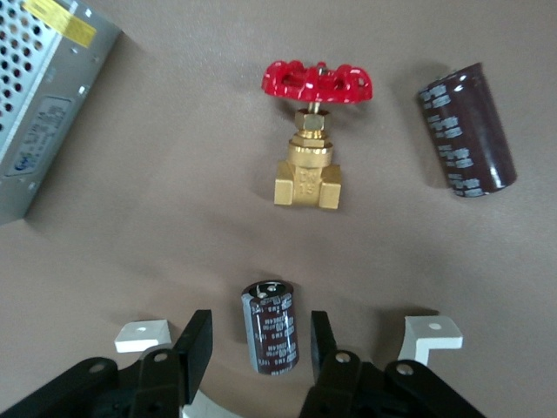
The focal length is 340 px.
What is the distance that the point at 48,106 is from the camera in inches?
6.64

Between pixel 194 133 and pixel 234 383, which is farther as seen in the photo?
pixel 234 383

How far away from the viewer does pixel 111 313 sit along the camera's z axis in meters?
0.218

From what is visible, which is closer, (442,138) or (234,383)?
(442,138)

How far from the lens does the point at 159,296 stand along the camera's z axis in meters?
0.214

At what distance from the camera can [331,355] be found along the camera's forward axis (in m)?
0.118

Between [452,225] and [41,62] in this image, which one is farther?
[452,225]

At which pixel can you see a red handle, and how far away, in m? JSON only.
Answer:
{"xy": [300, 84], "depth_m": 0.146}

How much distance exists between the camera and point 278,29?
180 millimetres

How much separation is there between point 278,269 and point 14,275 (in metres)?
0.170

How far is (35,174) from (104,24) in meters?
0.092

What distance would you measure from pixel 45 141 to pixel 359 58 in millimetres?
177

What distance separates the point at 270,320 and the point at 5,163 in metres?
0.157

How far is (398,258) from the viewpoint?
20.3 cm

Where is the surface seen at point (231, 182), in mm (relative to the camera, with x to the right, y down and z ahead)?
(-29, -18, 198)

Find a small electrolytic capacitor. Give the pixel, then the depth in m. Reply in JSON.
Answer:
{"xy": [271, 326], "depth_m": 0.185}

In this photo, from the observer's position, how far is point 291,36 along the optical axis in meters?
0.180

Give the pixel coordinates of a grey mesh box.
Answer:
(43,96)

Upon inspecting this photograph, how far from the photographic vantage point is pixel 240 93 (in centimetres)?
18.7

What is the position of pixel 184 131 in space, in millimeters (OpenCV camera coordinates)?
(-56, -47, 193)

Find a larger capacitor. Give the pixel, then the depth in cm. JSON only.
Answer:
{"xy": [466, 130], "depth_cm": 16.4}
